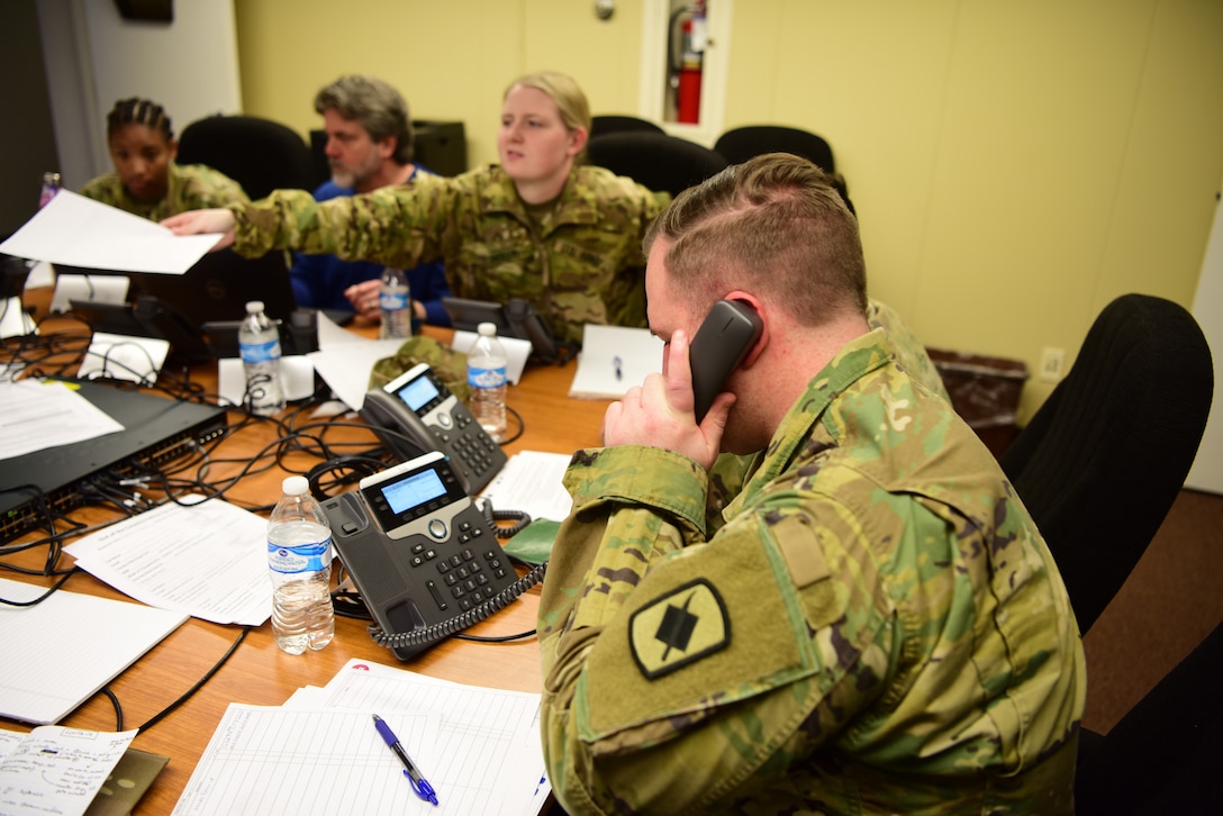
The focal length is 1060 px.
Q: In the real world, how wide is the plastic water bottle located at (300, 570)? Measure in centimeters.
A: 6.5 centimeters
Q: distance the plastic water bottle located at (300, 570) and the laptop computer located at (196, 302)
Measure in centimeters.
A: 96.0 centimeters
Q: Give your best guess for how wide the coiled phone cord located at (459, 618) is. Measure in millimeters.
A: 17 millimeters
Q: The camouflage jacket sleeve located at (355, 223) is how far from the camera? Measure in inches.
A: 81.0 inches
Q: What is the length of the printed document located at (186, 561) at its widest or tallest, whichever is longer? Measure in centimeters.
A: 24.7 centimeters
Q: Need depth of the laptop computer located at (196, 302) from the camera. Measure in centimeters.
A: 191.8 centimeters
